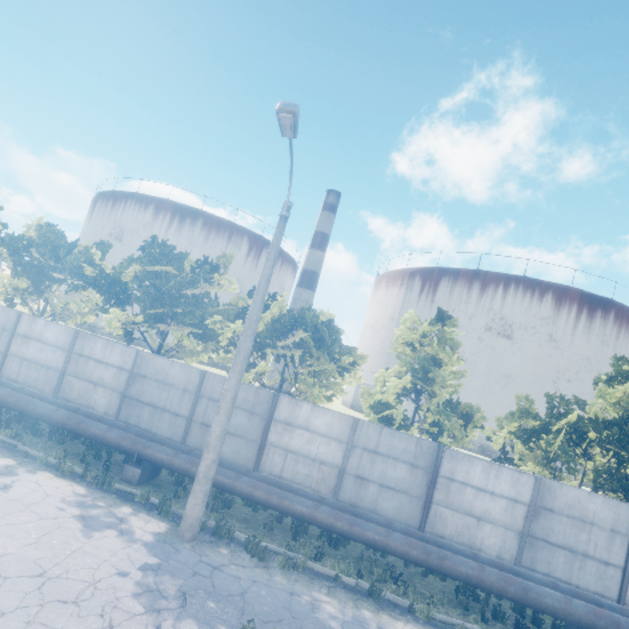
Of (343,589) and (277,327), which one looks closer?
(343,589)

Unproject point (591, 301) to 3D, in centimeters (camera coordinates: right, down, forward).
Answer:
(4511, -201, 7564)

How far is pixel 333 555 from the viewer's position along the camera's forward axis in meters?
12.3

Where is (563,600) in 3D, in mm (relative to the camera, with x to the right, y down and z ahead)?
(6017, 7029, 11129)

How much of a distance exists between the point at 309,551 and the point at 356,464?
3.94 metres

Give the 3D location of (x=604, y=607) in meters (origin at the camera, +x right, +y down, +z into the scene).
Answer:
(7.40, 7.57, 11.83)

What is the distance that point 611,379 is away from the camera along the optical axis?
21.6m

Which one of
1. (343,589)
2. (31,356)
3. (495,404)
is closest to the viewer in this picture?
(343,589)

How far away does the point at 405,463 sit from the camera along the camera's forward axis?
1473cm

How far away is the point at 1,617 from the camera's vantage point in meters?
5.85

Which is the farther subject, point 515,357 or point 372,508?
point 515,357

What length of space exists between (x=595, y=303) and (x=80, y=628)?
85.6m

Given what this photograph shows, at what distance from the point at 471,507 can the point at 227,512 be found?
7.77m

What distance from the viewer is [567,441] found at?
58.3ft

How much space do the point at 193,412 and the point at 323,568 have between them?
7.17m

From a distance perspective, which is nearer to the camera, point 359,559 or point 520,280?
point 359,559

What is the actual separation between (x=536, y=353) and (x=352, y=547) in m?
69.9

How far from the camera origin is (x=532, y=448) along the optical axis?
16963 mm

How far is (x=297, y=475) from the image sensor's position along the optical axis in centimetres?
1494

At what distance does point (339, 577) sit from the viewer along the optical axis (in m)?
10.7

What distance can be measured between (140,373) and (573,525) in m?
15.4

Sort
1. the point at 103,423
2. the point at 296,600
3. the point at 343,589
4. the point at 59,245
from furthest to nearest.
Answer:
the point at 59,245 → the point at 103,423 → the point at 343,589 → the point at 296,600

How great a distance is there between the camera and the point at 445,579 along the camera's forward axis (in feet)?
42.8
